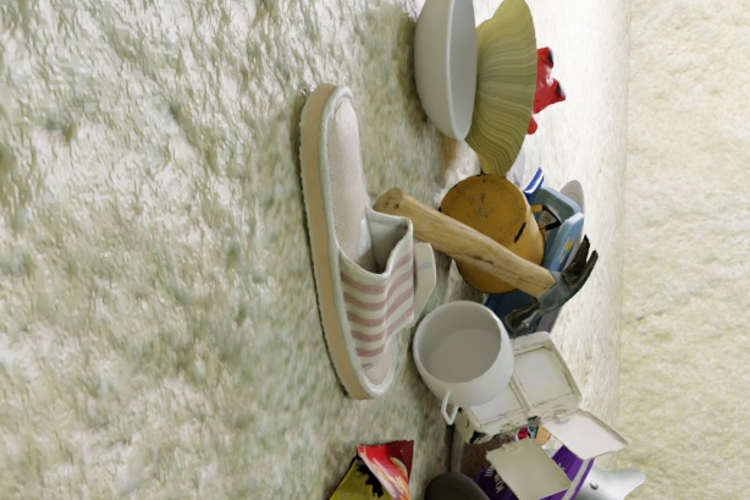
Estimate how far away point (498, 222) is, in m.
1.127
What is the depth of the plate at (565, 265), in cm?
136.9
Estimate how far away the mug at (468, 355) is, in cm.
109.6
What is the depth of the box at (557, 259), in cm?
128.4
